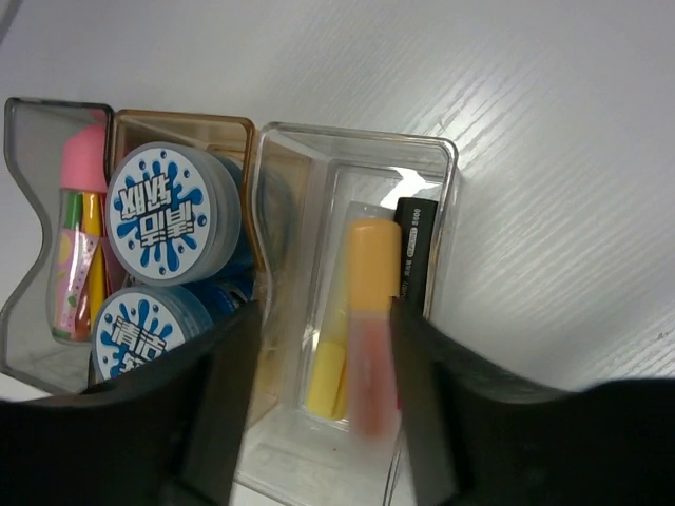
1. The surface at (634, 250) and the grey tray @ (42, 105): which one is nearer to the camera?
the surface at (634, 250)
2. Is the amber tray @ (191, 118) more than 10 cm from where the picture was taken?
yes
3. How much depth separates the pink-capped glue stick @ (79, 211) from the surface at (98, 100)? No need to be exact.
5 cm
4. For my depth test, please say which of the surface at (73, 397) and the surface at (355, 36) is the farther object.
the surface at (355, 36)
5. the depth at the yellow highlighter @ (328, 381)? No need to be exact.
21 cm
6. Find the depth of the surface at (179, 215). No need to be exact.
18 cm
